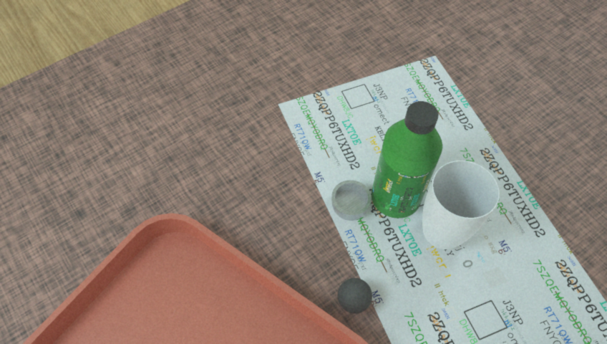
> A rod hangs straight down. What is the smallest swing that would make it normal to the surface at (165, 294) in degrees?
About 0°
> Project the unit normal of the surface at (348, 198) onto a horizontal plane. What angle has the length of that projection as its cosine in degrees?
About 90°
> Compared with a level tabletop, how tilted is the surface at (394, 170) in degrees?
About 90°
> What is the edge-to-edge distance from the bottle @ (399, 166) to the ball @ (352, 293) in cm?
About 9.3 centimeters
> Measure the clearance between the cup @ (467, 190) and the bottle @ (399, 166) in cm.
About 0.5 centimeters
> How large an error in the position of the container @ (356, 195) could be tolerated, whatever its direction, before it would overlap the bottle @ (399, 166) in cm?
About 0.4 centimeters
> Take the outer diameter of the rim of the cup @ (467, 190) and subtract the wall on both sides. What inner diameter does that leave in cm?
About 6.5 centimeters
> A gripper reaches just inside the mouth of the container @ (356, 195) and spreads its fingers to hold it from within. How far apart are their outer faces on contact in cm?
About 3.8 centimeters
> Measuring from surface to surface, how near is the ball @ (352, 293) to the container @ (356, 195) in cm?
About 7.5 centimeters
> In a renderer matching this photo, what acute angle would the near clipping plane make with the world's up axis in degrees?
About 59°
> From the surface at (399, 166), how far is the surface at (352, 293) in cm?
About 13.7 centimeters
